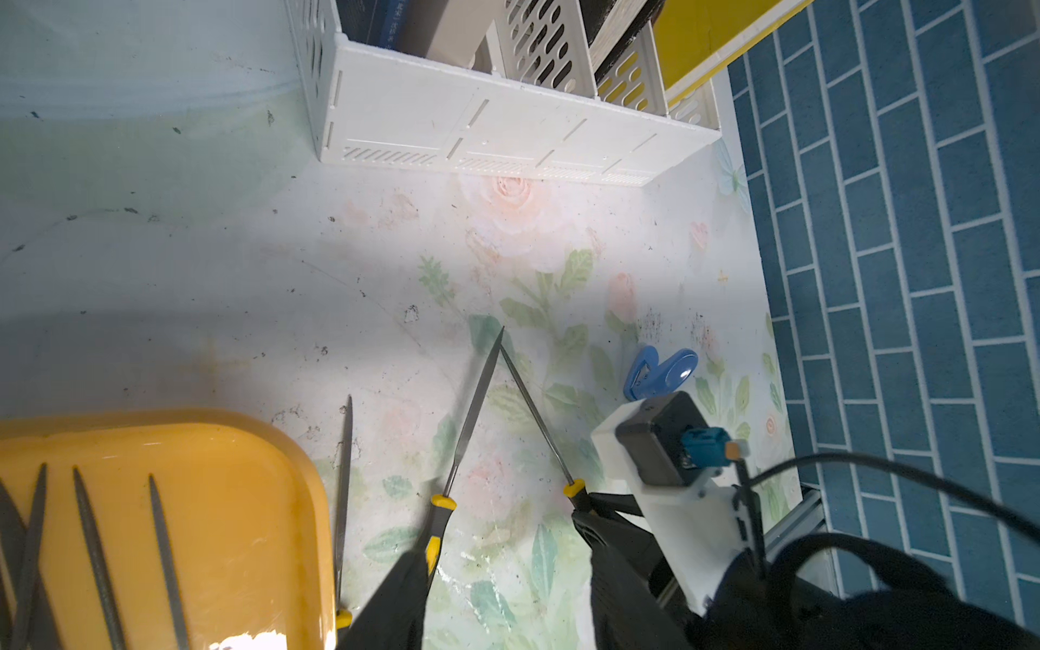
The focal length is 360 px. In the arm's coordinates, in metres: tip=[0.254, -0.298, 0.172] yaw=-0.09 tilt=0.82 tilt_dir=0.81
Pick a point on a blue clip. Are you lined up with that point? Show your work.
Blue clip: at (658, 371)
Where the gripper would land if lowered straight down: (366, 466)
Offset right in the picture ≈ 0.248 m
Offset up in the picture ≈ 0.064 m
Picture right, in the arm's axes = (cos(yaw), sin(yaw)) = (cos(-0.09), sin(-0.09)) = (0.996, -0.090)
Picture up, in the arm's axes = (-sin(yaw), cos(yaw)) = (0.090, 0.996)
Move = offset right × picture right + offset up × picture up = 0.248 × (0.996, -0.090) + 0.064 × (0.090, 0.996) = (0.253, 0.041) m
Target = tip + move = (0.254, -0.298) + (0.253, 0.041) = (0.507, -0.257) m
Distance to move = √(0.253² + 0.041²) = 0.256 m
Lined up (within 0.02 m)? 0.256 ≥ 0.02, so no
